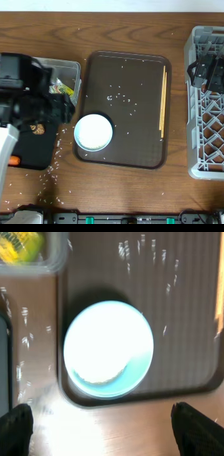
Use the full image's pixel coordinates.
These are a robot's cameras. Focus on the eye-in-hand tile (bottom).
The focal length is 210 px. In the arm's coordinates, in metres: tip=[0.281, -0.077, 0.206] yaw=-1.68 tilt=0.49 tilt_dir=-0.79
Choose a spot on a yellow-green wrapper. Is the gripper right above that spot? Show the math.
Yellow-green wrapper: at (6, 239)
Where the gripper would land: (52, 349)
Error right in the picture ≈ -0.055 m
Error up in the picture ≈ 0.137 m
Picture right, in the arm's axes = (cos(yaw), sin(yaw)) = (cos(-1.68), sin(-1.68)) = (-0.109, -0.994)
Picture up, in the arm's axes = (-sin(yaw), cos(yaw)) = (0.994, -0.109)
Move = error right × picture right + error up × picture up = -0.055 × (-0.109, -0.994) + 0.137 × (0.994, -0.109) = (0.142, 0.040) m
New position = tip + move = (0.281, -0.077) + (0.142, 0.040) = (0.423, -0.037) m
Length of the move = √(0.142² + 0.040²) = 0.148 m
Lined up (within 0.02 m)? 0.148 ≥ 0.02, so no
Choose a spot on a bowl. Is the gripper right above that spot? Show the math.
Bowl: at (107, 349)
Where the gripper would land: (52, 349)
Error right in the picture ≈ 0.076 m
Error up in the picture ≈ 0.000 m
Picture right, in the arm's axes = (cos(yaw), sin(yaw)) = (cos(-1.68), sin(-1.68)) = (-0.109, -0.994)
Picture up, in the arm's axes = (-sin(yaw), cos(yaw)) = (0.994, -0.109)
Move = error right × picture right + error up × picture up = 0.076 × (-0.109, -0.994) + 0.000 × (0.994, -0.109) = (-0.008, -0.076) m
New position = tip + move = (0.281, -0.077) + (-0.008, -0.076) = (0.273, -0.153) m
Length of the move = √((-0.008)² + (-0.076)²) = 0.076 m
Lined up (within 0.02 m)? 0.076 ≥ 0.02, so no
